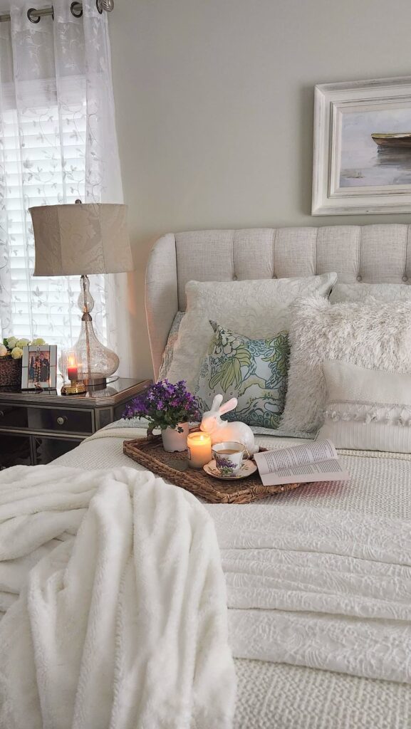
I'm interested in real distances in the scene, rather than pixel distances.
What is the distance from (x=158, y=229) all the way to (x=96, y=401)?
982mm

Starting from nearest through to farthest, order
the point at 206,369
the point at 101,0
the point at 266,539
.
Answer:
1. the point at 266,539
2. the point at 206,369
3. the point at 101,0

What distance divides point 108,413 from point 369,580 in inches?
69.7

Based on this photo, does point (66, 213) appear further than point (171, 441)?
Yes

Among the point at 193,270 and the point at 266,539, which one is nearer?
the point at 266,539

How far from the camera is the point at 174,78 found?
288cm

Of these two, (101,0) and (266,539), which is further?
(101,0)

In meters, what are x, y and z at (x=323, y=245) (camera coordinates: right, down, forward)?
(0.52, -0.53, 2.62)

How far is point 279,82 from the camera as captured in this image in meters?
2.72

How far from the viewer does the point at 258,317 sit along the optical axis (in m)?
2.37

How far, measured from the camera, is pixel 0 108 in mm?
3133

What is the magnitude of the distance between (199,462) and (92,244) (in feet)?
4.17

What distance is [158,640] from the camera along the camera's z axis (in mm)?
914

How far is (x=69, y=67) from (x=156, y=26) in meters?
0.48

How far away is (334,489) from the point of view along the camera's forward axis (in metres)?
1.55

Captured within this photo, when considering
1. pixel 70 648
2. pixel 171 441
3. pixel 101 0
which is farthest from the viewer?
pixel 101 0

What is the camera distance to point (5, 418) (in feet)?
9.32

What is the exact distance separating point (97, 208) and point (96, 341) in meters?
0.63

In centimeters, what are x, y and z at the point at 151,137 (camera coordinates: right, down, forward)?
(-27, -113, 296)

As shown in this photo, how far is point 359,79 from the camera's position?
259cm

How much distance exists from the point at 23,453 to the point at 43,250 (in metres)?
0.97

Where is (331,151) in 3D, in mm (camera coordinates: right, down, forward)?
(563, -953, 2654)

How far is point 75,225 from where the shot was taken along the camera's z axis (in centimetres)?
254
